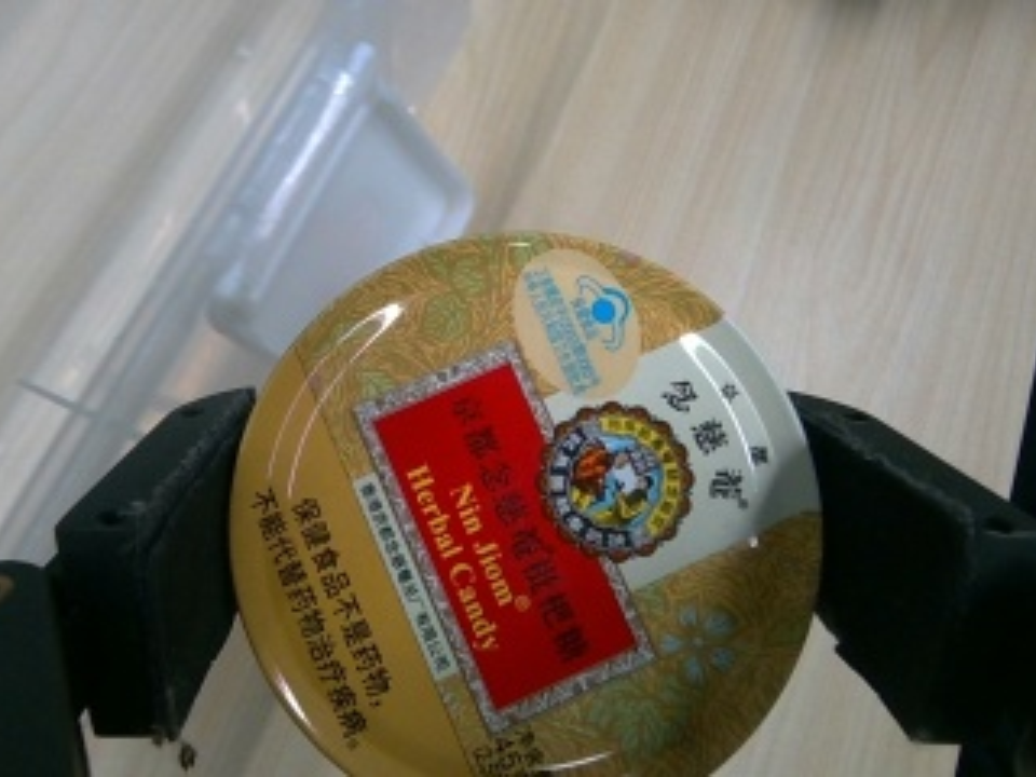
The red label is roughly 14 mm across.
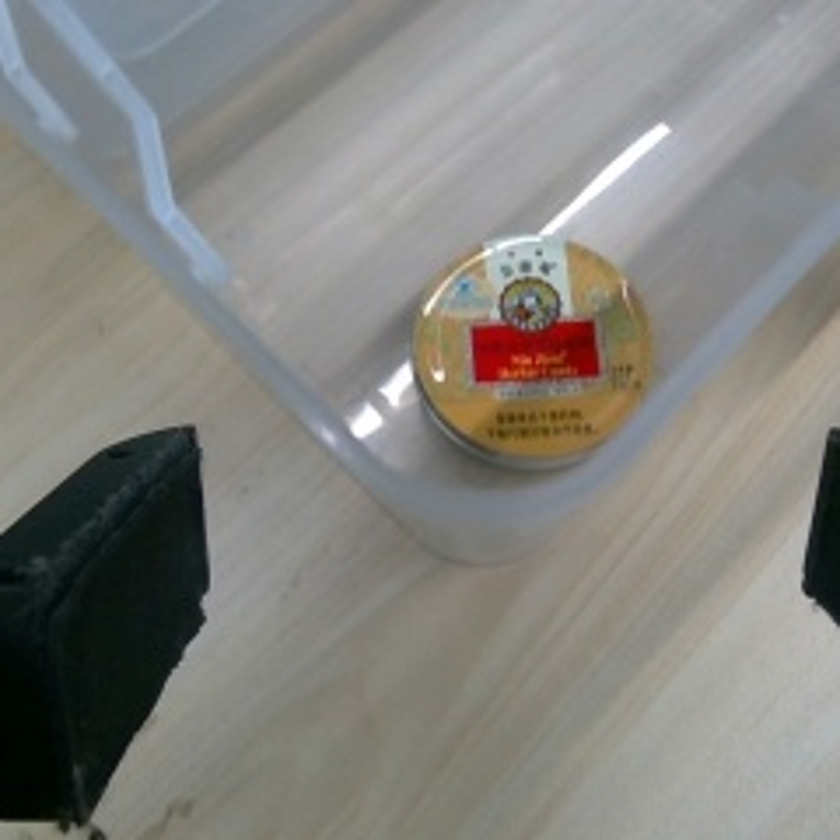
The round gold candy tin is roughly 69 mm across.
